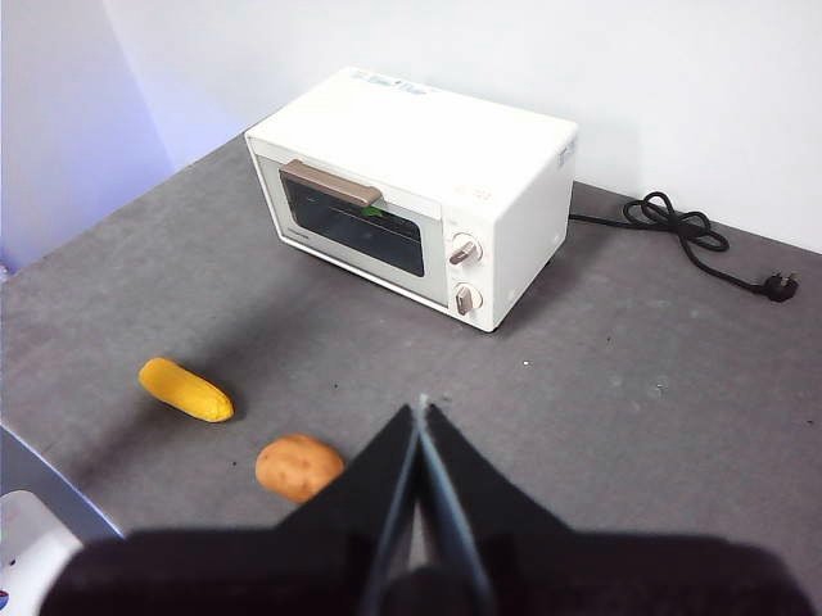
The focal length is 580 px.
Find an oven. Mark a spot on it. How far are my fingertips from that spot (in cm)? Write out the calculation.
Where the fingertips would meet: pixel (420, 417), depth ≈ 13.4 cm
Oven: pixel (424, 143), depth ≈ 67.7 cm
Forward = object depth − fingertip depth = 67.7 − 13.4 = 54.3 cm
Right of the fingertips ≈ 0.4 cm
Down from the fingertips ≈ -21.7 cm
Total distance = √(forward² + right² + down²) = √(54.3² + 0.4² + (-21.7)²) = 58.5 cm
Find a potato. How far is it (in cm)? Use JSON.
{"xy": [298, 467], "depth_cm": 56.7}
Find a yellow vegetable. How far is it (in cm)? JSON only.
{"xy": [185, 388], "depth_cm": 66.3}
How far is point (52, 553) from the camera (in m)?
0.58
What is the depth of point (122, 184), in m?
1.59
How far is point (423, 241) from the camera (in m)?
0.66
